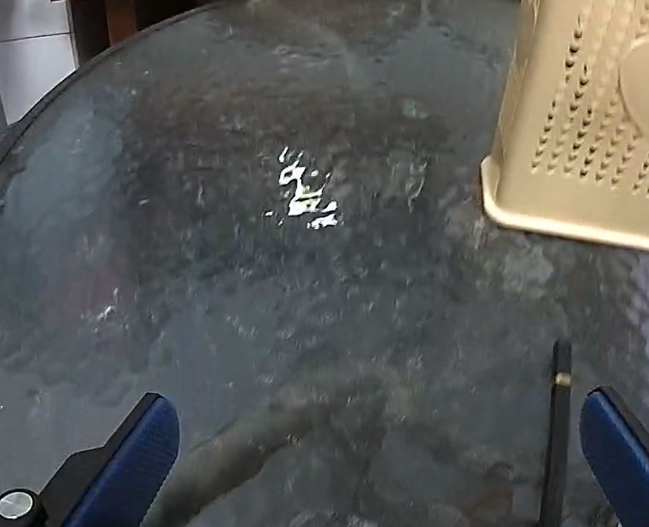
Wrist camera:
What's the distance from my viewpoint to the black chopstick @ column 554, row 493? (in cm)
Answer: approximately 16.8 cm
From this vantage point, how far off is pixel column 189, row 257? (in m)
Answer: approximately 0.246 m
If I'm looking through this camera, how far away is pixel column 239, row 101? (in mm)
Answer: approximately 352 mm
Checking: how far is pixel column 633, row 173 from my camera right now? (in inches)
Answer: approximately 9.0 in
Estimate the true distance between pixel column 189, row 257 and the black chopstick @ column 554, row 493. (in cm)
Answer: approximately 18.9 cm
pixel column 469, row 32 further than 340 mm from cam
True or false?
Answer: true
